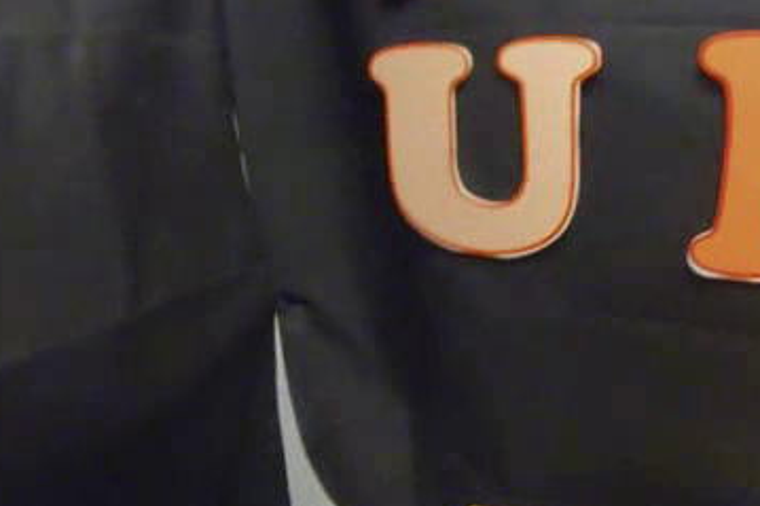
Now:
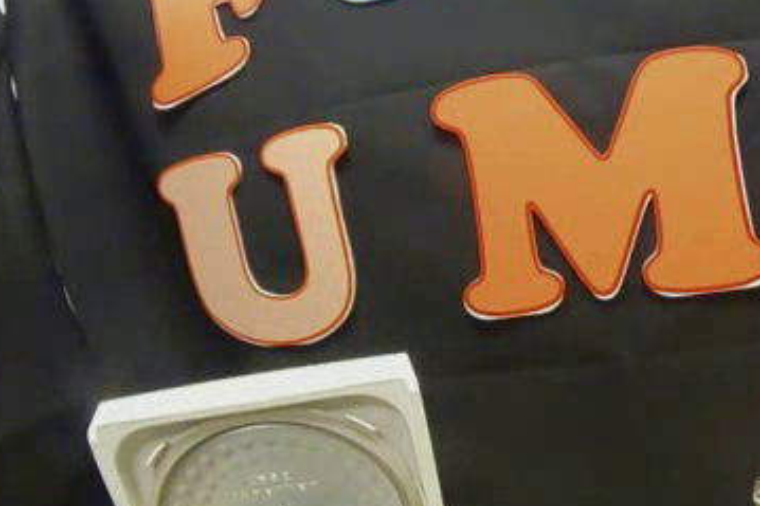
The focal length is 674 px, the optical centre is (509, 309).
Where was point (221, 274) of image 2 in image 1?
[423, 169]
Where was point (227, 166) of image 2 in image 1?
[456, 59]
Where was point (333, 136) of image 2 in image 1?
[586, 53]
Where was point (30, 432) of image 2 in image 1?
[181, 306]
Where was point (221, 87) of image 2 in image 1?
out of view
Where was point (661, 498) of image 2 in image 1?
out of view
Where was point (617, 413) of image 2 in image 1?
out of view
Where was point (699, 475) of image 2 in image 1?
out of view
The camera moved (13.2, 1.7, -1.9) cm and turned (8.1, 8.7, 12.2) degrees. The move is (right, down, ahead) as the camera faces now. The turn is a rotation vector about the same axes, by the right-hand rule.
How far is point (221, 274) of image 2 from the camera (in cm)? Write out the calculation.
In image 1: (423, 169)
Lens distortion: too large to triangulate
Estimated depth ≈ 90.8 cm
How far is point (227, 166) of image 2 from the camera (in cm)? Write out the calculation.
In image 1: (456, 59)
Lens distortion: too large to triangulate
Estimated depth ≈ 86.5 cm
